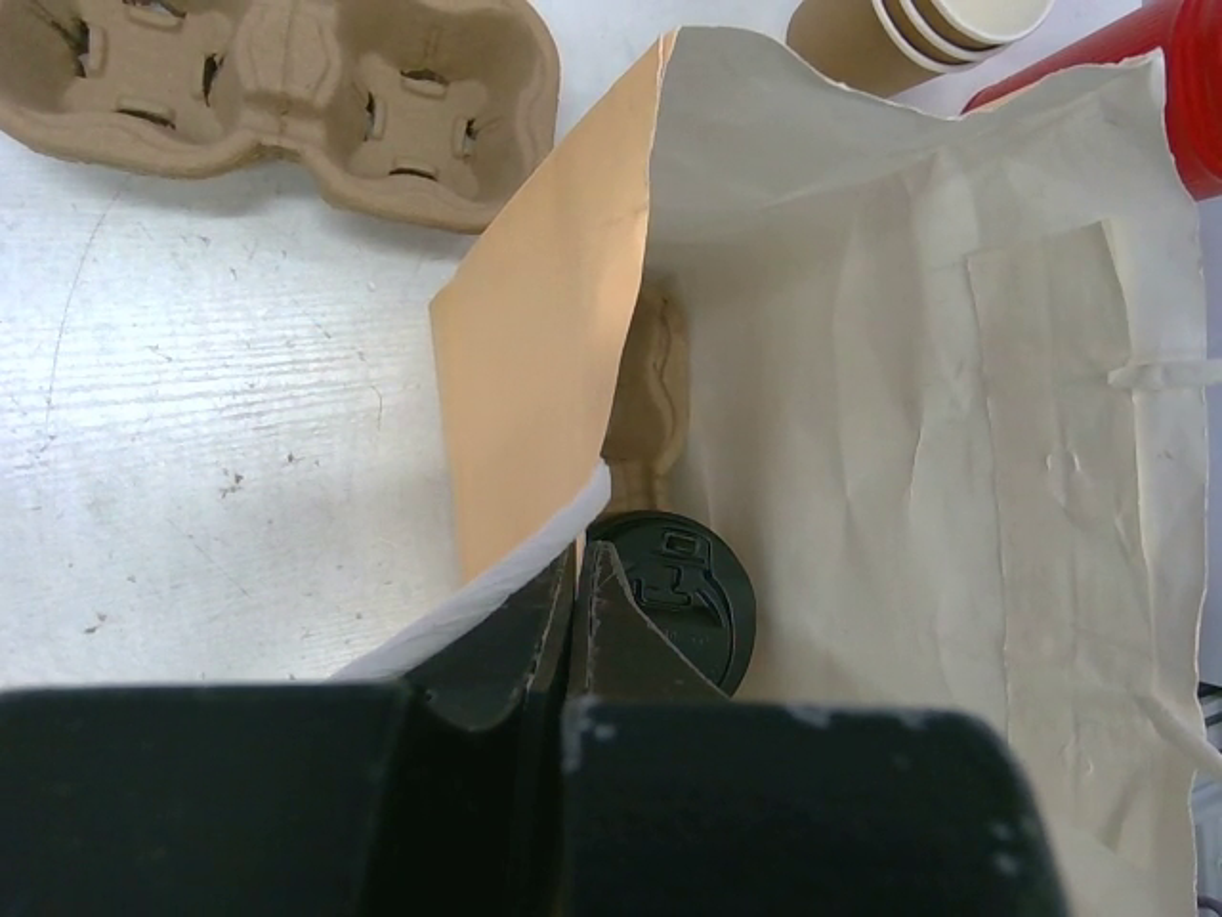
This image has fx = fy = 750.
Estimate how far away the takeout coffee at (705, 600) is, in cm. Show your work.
Real span ~ 7.5 cm
Edge pixels: (625, 514), (752, 651)
Span in pixels = sqrt((752 - 625)**2 + (651 - 514)**2) = 187 px
Distance = focal length * real span / span in pixels = 750 * 7.5 / 187 = 30.1 cm
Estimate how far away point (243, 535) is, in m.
0.333
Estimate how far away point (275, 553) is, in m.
0.338
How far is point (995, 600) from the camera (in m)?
0.200
